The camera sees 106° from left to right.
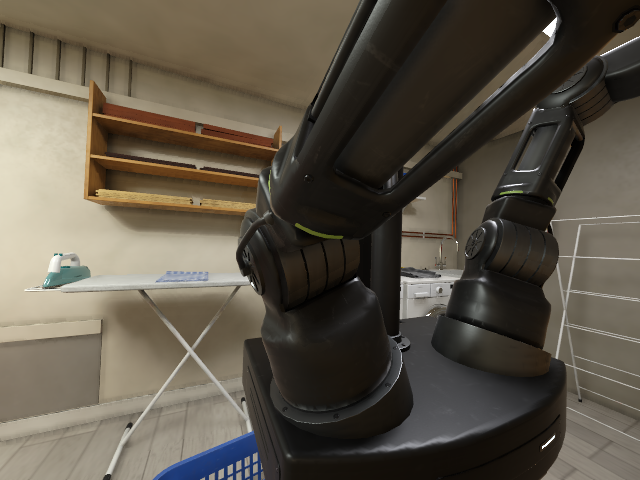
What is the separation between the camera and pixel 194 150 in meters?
1.664

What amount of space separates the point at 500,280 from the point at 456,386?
0.623ft

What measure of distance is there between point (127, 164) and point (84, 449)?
1.506 m

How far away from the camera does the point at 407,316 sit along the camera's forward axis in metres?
1.669

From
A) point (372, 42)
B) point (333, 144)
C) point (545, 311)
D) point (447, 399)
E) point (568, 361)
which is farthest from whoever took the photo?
point (568, 361)

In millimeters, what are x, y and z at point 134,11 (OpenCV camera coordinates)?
(-911, -1123, 1189)

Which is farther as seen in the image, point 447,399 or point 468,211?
point 468,211

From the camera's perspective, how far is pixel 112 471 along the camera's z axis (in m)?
1.109

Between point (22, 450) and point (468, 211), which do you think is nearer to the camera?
point (22, 450)

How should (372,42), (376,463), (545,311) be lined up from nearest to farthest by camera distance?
(372,42), (376,463), (545,311)

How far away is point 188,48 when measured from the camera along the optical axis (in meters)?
1.407

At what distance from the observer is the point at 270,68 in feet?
5.077

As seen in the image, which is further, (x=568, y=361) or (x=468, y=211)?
(x=468, y=211)

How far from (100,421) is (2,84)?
194.1 centimetres

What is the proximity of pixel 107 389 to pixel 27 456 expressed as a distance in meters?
0.351

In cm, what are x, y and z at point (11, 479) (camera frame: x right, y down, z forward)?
(-136.7, 106.2, 107.3)

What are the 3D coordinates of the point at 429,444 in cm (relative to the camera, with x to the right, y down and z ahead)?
(9.5, 17.8, 21.1)

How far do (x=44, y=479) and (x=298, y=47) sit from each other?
8.019 feet

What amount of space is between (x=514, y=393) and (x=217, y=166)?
73.52 inches

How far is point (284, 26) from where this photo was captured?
4.087ft

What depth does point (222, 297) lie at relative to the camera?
1733mm

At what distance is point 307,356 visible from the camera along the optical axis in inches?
8.46

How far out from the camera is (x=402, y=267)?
226.7 centimetres
